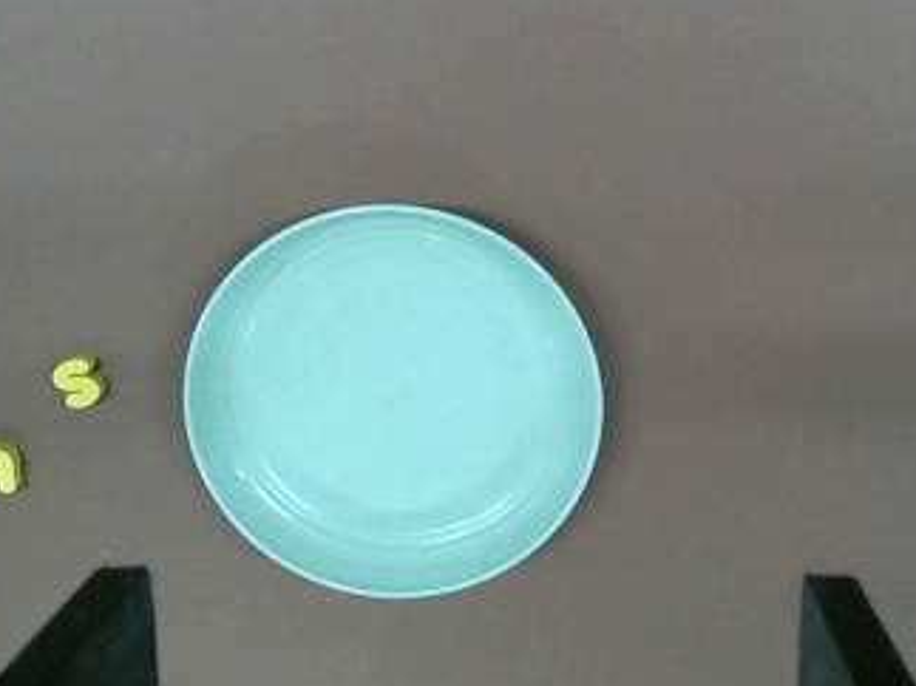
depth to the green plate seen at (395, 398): 54.0 cm
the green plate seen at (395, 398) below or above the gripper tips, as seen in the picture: above
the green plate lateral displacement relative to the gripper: 6.6 cm left
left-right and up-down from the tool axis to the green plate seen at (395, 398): 6.6 cm left and 8.1 cm down
